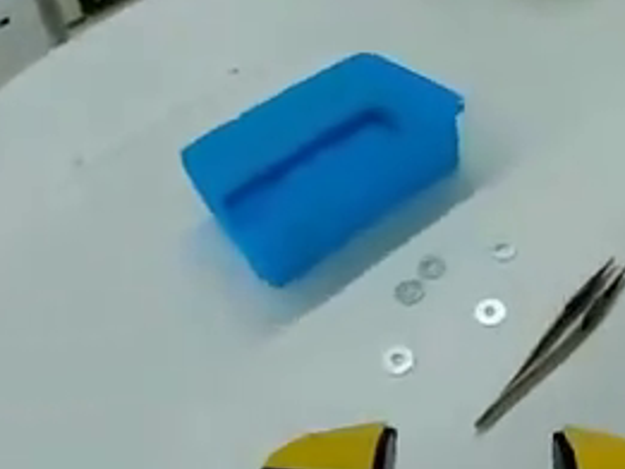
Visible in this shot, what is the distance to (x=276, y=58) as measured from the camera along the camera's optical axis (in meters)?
0.540

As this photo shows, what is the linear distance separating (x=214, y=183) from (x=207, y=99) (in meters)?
0.185

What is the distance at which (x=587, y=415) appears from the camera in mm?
199

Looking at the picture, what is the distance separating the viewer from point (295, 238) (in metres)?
0.290

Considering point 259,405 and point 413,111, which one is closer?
point 259,405

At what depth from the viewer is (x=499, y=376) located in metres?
0.229

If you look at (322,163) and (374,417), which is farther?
(322,163)

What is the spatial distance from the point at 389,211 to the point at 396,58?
0.215 meters

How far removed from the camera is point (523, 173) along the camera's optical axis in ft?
1.033

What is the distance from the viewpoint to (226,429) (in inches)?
10.14

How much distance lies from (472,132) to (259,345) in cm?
21.8

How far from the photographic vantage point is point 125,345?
0.319 meters

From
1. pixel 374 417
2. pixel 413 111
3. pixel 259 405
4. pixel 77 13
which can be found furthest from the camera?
pixel 77 13

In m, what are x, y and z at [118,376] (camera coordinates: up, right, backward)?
(-0.091, -0.130, -0.303)

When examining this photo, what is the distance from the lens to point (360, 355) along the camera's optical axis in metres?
0.264

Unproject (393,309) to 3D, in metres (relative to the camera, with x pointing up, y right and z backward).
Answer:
(-0.042, 0.044, -0.276)

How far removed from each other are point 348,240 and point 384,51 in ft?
0.836

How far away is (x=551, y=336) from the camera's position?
9.13 inches

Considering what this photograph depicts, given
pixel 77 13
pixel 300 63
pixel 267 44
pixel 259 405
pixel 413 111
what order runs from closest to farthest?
1. pixel 259 405
2. pixel 413 111
3. pixel 300 63
4. pixel 267 44
5. pixel 77 13

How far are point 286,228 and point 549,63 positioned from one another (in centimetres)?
29.3

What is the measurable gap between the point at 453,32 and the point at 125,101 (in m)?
0.395

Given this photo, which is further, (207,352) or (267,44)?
(267,44)

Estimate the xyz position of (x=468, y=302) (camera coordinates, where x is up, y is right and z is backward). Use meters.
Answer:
(-0.038, 0.083, -0.264)
